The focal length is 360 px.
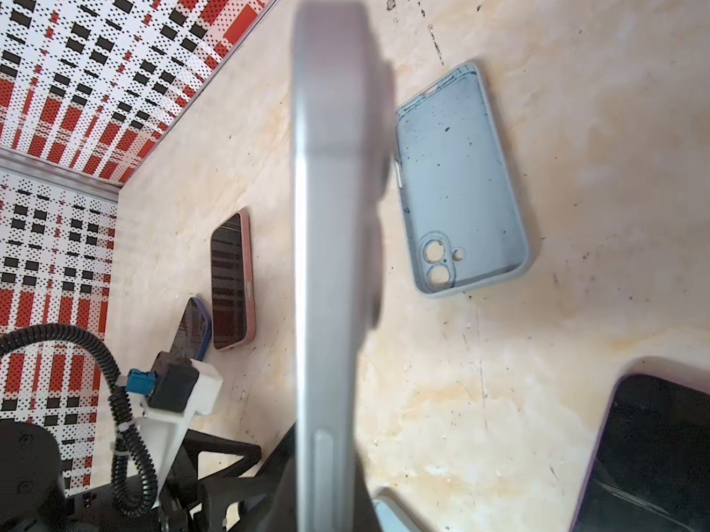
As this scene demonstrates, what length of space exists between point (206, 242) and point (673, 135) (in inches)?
18.19

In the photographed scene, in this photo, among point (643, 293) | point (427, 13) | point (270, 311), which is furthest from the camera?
point (270, 311)

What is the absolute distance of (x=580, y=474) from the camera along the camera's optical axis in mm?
193

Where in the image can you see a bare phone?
[332,283]

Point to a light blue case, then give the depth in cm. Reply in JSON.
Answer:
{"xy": [459, 185], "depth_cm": 26.2}

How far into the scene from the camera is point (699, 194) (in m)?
0.188

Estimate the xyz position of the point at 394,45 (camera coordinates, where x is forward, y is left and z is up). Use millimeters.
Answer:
(327, -33, 179)

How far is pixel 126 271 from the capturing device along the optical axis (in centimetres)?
67.4

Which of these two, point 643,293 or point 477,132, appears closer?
point 643,293

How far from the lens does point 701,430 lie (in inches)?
6.51

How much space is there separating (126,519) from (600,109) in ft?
1.226

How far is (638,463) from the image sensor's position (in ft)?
0.577

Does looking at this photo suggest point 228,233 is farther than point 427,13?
Yes

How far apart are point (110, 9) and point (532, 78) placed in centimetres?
58.6

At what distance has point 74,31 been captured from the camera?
0.514m

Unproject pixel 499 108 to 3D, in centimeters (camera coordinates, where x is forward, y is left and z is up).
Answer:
(25.6, -9.4, 9.8)

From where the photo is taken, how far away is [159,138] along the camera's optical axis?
0.740 m

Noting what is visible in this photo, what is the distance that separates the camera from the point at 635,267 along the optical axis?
19.6 centimetres

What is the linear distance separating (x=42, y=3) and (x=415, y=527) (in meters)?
0.735
